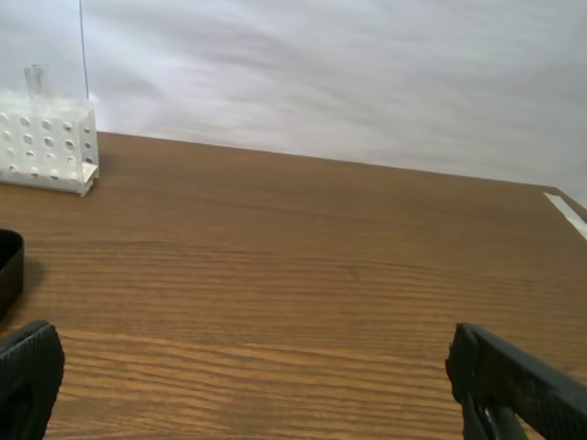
Depth reading at the surface at <317, 115>?
Answer:
60.6 cm.
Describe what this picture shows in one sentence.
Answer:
A mostly empty brown wooden table is seen between two dark gripper fingers, with a white perforated holder and part of a black object on the left and a white backdrop behind.
Which is closest to the camera between the surface at <254, 312> and the rack at pixel <0, 138>?
Answer:
The surface at <254, 312>.
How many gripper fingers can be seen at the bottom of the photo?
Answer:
Two fingers
Give an estimate of the distance between the surface at <137, 23> and the rack at pixel <0, 138>.
Answer:
23.7 cm.
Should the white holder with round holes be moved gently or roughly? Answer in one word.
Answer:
Gently
